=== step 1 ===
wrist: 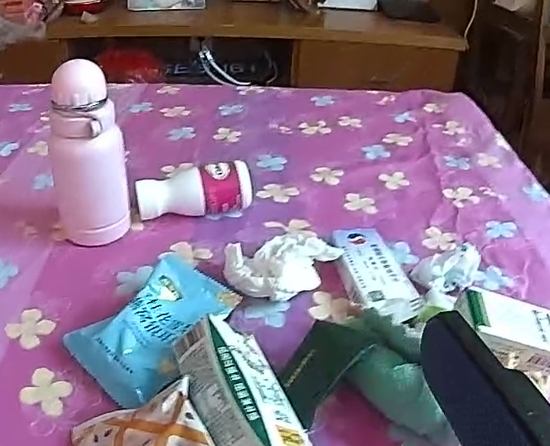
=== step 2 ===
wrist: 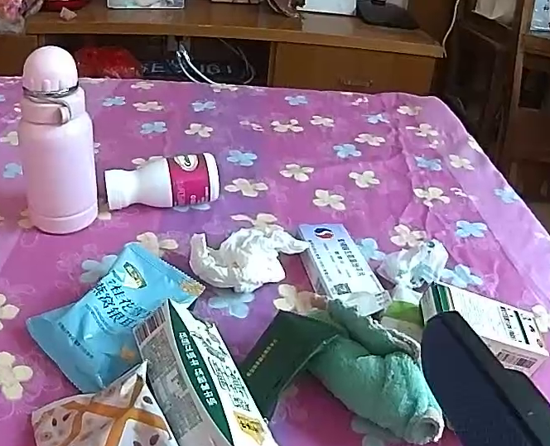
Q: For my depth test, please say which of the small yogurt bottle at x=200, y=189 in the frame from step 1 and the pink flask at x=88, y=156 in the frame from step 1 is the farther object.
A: The small yogurt bottle.
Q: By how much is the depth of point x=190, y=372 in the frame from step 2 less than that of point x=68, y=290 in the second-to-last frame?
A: 5.1 inches.
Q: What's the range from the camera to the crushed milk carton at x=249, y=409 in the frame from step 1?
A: ~10.4 inches.
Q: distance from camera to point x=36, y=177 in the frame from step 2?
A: ~16.0 inches.
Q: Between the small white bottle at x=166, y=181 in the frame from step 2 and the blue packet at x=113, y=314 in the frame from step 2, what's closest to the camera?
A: The blue packet.
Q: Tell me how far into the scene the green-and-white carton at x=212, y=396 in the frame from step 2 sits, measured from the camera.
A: ~10.2 inches.
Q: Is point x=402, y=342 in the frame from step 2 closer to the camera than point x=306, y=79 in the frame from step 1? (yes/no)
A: Yes.
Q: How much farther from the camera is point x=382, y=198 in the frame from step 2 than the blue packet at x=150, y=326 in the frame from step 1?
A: 8.5 inches.
